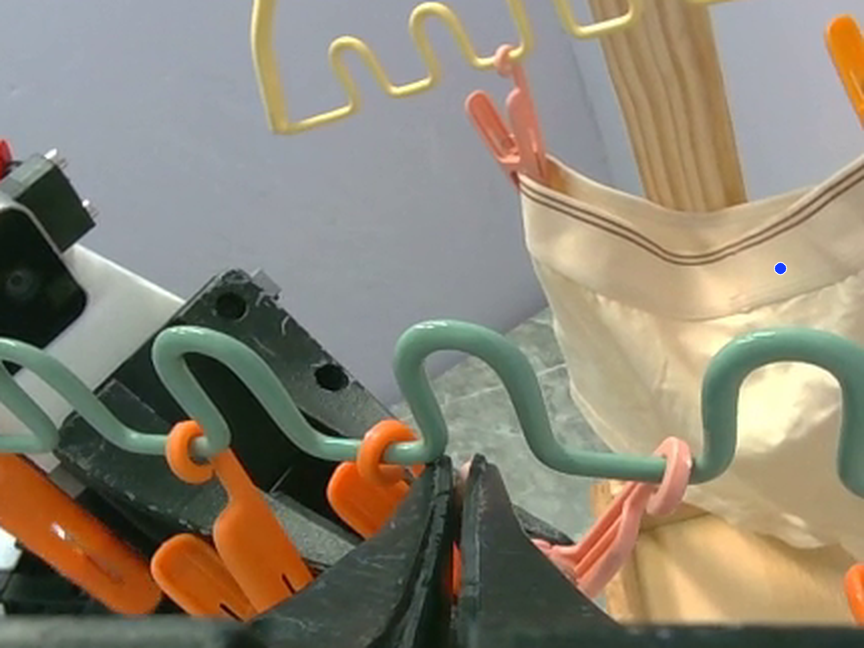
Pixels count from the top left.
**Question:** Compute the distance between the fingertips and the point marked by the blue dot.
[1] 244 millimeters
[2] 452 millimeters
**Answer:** [1]

